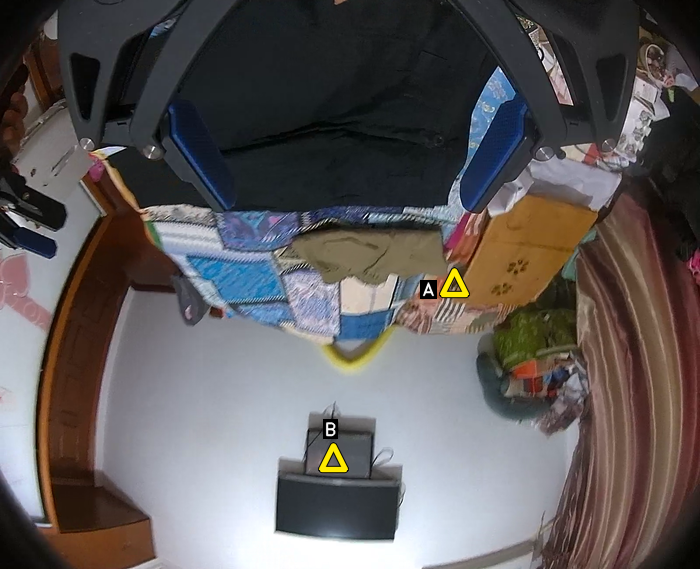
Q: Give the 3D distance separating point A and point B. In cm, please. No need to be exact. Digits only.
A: 119
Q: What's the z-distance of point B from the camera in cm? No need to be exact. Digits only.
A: 134
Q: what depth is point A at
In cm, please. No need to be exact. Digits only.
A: 96
